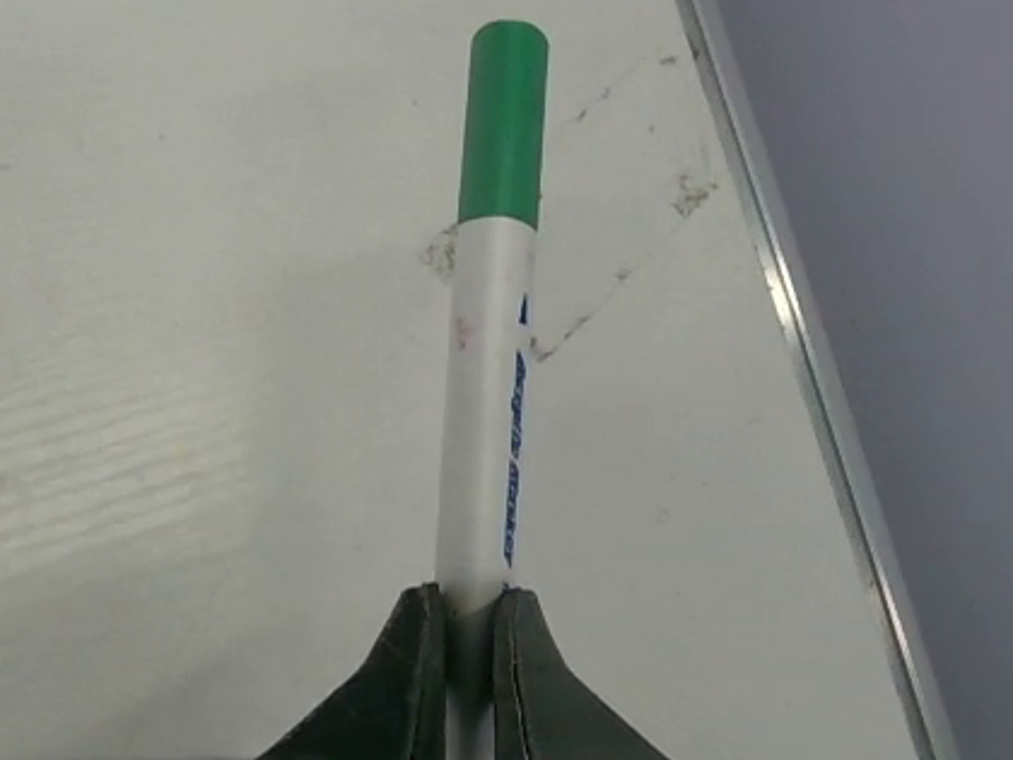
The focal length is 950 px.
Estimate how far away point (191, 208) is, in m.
0.225
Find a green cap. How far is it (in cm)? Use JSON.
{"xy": [510, 54], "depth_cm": 14.2}
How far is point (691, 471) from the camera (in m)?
0.274
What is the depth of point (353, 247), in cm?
24.0
